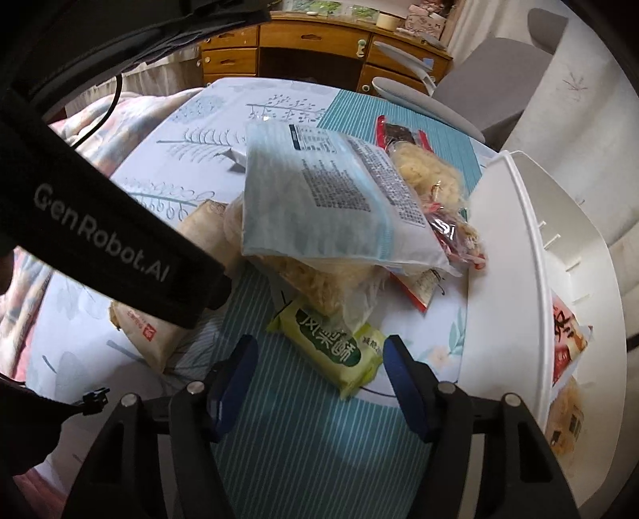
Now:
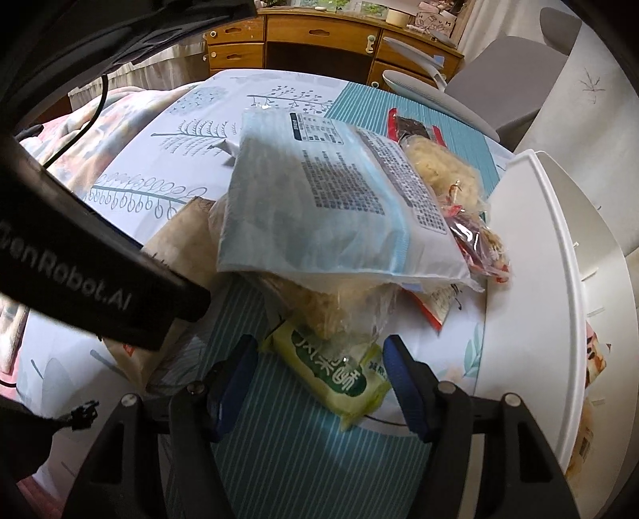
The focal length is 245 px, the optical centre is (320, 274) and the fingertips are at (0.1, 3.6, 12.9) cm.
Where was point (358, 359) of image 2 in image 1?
[353, 333]
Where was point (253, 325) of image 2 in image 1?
[262, 310]
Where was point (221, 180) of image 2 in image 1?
[227, 185]
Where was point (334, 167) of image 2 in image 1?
[329, 173]
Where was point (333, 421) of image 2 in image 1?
[334, 392]
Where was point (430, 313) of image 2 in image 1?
[415, 297]
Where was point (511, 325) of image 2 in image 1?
[490, 308]
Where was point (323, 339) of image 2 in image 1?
[323, 315]
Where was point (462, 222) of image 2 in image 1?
[440, 217]
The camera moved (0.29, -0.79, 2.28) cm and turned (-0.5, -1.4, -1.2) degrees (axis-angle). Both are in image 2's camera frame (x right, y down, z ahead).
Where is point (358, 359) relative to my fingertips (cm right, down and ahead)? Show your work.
In image 1: (353, 333)
Lens distortion: too large to triangulate
Depth by eye: about 11.4 cm
Right of the camera: about 1.9 cm
Down from the camera: about 4.1 cm
Offset = (right, down, depth) - fingertips = (1.9, 4.1, 11.4) - (0.1, 3.6, 12.9) = (1.8, 0.5, -1.5) cm
Would closing now pinch that exact spot? yes
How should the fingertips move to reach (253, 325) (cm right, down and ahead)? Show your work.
In image 1: (262, 310)
Lens distortion: small
Without the rotation = (262, 310) rotated by (0.5, 1.4, 1.2) degrees = (268, 306)
Disparity in y = 306 - 325 = -19 px
Pixels from centre = 306 - 274 = 32 px
Depth = (focal length * move down - pixels from centre * move ahead) / disparity = (245 * (-0.79) - 32 * 2.28) / (-19) = (-193.55 - 72.96) / (-19) = -266.51 / (-19) = 14.0 cm
Right of the camera: about -4.0 cm
Down from the camera: about 3.0 cm
Offset = (right, down, depth) - fingertips = (-4.0, 3.0, 14.0) - (0.1, 3.6, 12.9) = (-4.1, -0.6, 1.1) cm
Would closing now pinch that exact spot? maybe
